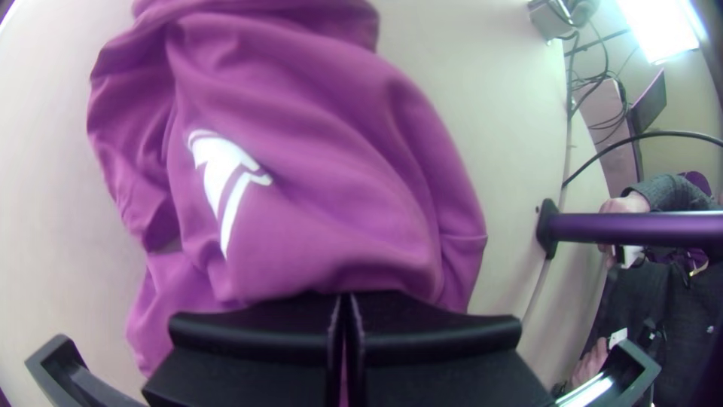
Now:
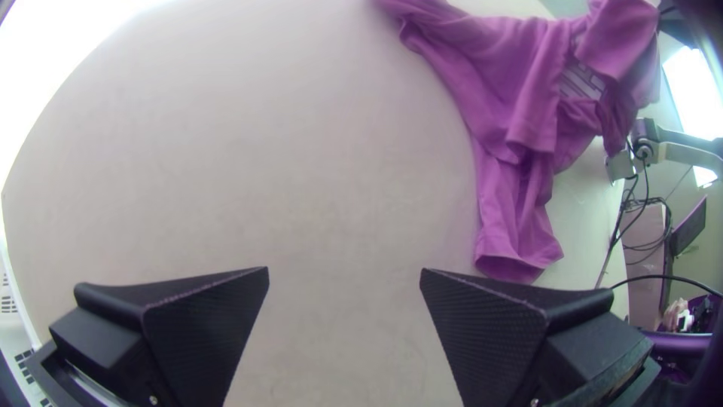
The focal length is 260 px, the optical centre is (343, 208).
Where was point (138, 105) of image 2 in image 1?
out of view
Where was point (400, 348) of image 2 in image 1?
hidden
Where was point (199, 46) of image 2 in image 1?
out of view
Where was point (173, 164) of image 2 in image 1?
out of view
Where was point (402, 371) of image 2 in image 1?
hidden
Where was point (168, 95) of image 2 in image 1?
out of view
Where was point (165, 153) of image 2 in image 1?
out of view
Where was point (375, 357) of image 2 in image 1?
hidden
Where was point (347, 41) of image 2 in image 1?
out of view
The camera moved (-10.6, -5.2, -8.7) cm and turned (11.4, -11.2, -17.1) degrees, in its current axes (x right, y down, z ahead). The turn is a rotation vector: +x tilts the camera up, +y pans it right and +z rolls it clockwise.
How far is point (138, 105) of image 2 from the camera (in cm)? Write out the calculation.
Match in image 1: out of view, so can't triangulate
Depth ~ 18.6 cm
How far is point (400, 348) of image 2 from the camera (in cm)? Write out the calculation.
Match in image 1: hidden, so can't triangulate
Depth ~ 19.6 cm
